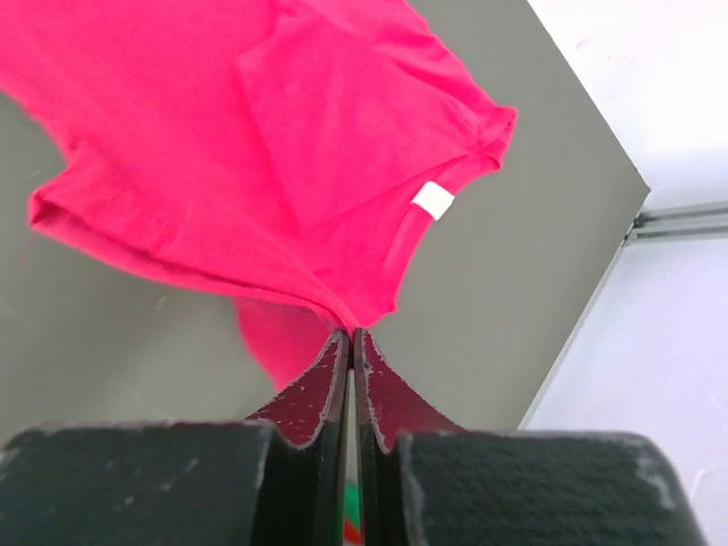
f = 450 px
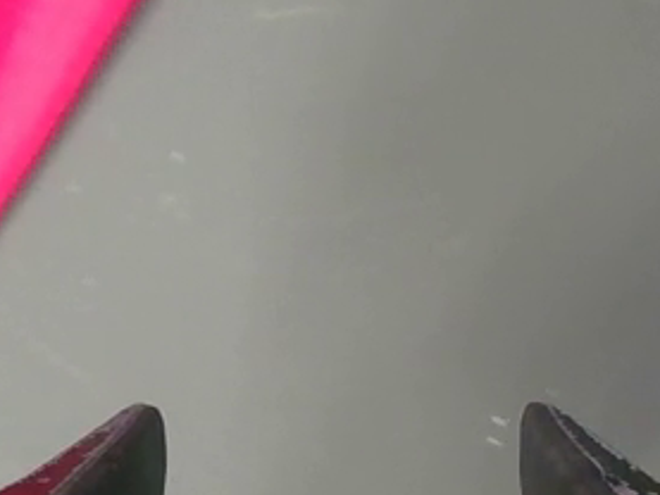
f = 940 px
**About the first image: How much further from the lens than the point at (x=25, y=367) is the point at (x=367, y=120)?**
Roughly 3.8 inches

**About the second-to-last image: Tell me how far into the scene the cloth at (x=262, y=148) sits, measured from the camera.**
Roughly 13.1 inches

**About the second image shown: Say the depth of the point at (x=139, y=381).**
Roughly 10.3 inches

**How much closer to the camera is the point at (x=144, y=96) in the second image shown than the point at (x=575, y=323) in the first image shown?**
9.6 inches

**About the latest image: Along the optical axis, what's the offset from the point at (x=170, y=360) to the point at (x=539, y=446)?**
Roughly -4.8 inches

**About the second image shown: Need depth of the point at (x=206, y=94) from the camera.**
Roughly 9.8 inches

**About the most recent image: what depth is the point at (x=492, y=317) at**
Roughly 8.8 inches

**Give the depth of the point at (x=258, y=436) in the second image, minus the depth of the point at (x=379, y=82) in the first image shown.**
-5.0 inches

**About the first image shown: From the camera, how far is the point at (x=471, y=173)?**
Roughly 16.7 inches

